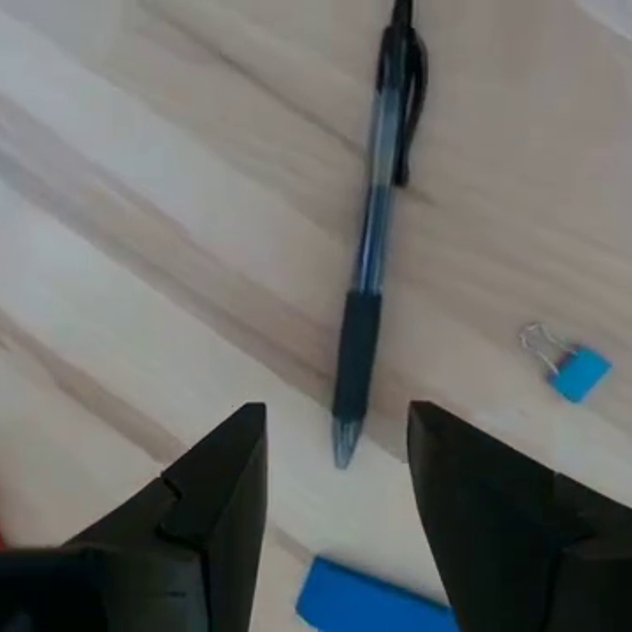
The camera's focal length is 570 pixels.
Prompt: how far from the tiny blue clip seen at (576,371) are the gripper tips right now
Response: about 3.7 in

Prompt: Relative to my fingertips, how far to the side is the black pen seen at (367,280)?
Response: right by 0.6 in

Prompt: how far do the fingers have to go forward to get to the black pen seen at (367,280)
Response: about 2.6 in

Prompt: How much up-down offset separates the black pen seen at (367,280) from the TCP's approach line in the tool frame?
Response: up by 0.4 in

